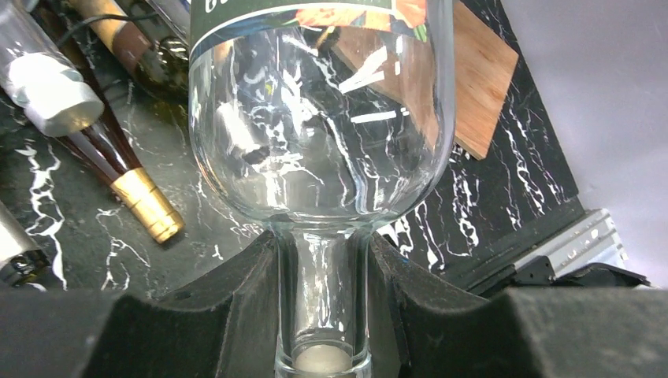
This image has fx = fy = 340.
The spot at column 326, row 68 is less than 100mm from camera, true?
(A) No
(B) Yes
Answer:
B
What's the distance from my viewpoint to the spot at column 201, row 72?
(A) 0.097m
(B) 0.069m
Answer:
A
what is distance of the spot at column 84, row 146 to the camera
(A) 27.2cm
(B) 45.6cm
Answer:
A
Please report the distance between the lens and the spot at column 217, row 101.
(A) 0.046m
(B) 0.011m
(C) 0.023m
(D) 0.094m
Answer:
D
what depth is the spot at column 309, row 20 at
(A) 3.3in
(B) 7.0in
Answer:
A
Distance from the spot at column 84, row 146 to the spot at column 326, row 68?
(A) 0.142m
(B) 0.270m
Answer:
B
